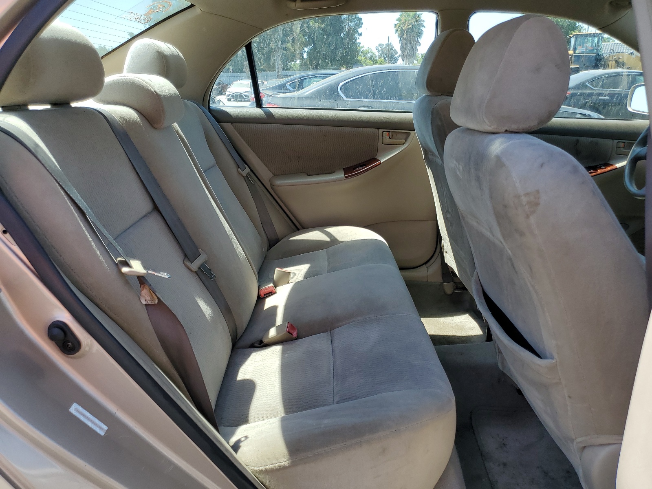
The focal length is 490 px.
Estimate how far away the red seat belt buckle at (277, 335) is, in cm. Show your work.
Endpoints: (262, 338), (297, 330)
Physical size ≈ 10.2 cm
Size in pixels = sqrt((297 - 262)^2 + (338 - 330)^2) = 36 px
Depth = focal length * physical size / size in pixels = 490 * 10.2 / 36 = 138.8 cm
